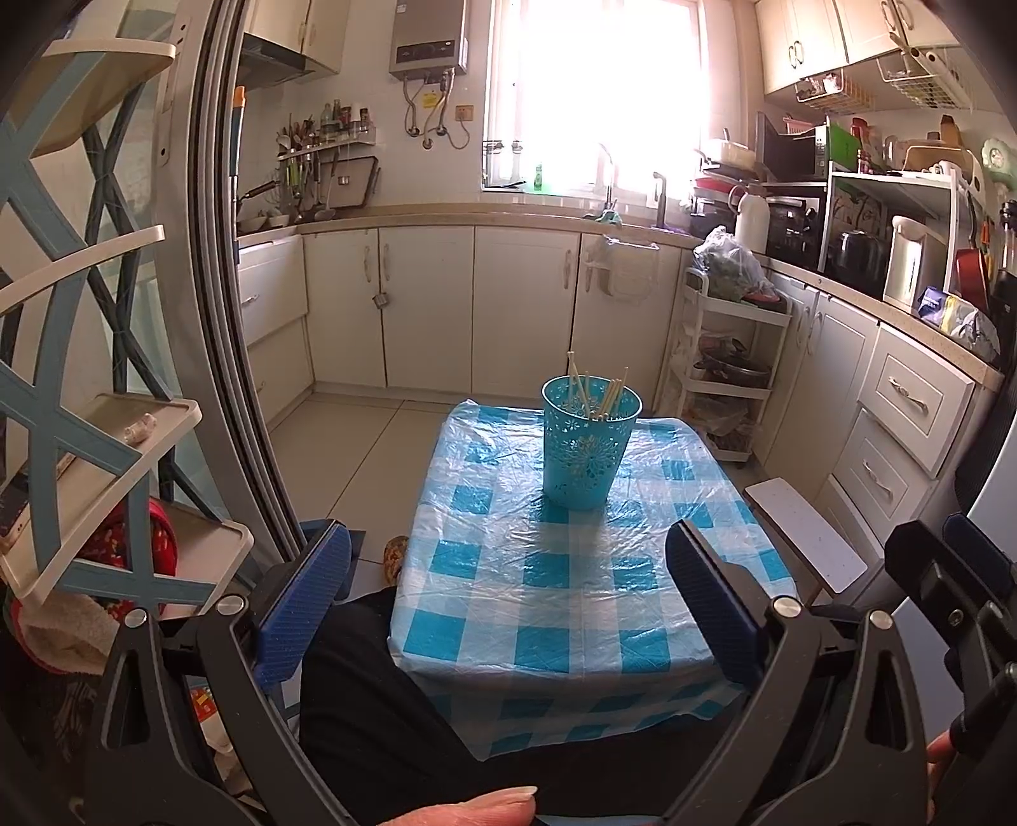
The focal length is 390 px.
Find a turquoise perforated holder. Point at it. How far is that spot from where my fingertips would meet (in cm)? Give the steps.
Where the fingertips would meet: at (504, 515), depth ~ 13.1 cm
Turquoise perforated holder: at (587, 445), depth ~ 47.9 cm
Forward = object depth - fingertip depth = 47.9 - 13.1 = 34.8 cm
Right of the fingertips ~ 10.3 cm
Down from the fingertips ~ 0.5 cm
Total distance = sqrt(forward**2 + right**2 + down**2) = sqrt(34.8**2 + 10.3**2 + 0.5**2) = 36.3 cm
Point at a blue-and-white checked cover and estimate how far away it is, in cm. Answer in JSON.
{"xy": [560, 572], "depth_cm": 44.5}
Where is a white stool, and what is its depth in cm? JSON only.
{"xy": [804, 534], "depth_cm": 67.7}
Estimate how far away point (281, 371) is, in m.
1.376
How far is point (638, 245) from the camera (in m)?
1.096
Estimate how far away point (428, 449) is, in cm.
137.5
